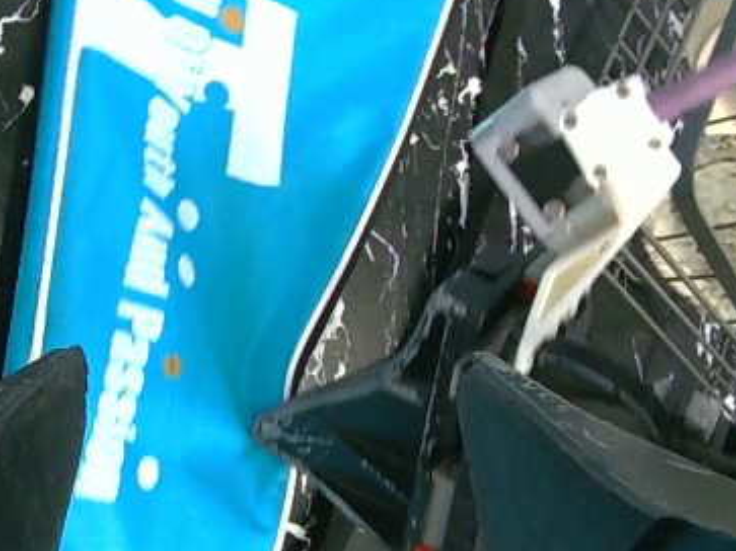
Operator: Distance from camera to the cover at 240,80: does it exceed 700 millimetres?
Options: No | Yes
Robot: No
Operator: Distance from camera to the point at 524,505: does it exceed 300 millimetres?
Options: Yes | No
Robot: No
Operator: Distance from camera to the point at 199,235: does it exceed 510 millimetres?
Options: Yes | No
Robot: No
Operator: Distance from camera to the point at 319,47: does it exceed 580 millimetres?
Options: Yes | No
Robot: No
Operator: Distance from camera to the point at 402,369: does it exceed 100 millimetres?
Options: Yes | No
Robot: Yes
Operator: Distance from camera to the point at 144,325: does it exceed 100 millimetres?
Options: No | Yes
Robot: Yes
